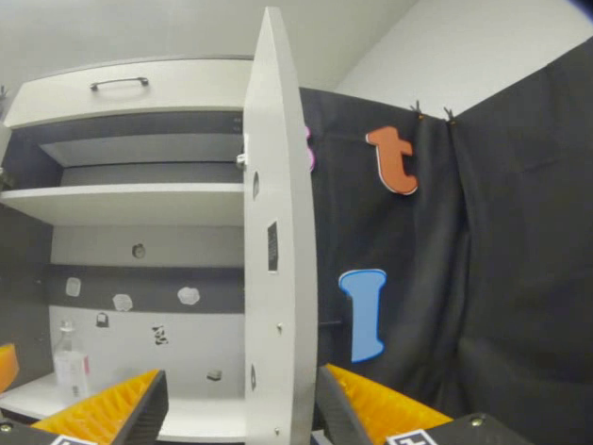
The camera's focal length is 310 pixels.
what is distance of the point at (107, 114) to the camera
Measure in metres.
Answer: Somewhere near 0.39m.
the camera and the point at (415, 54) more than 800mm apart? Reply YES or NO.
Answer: YES
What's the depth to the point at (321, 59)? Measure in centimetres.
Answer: It's about 152cm away.
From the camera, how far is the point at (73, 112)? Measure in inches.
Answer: It's about 14in away.
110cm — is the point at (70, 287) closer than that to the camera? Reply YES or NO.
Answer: YES
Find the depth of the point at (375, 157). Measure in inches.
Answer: 35in, roughly.
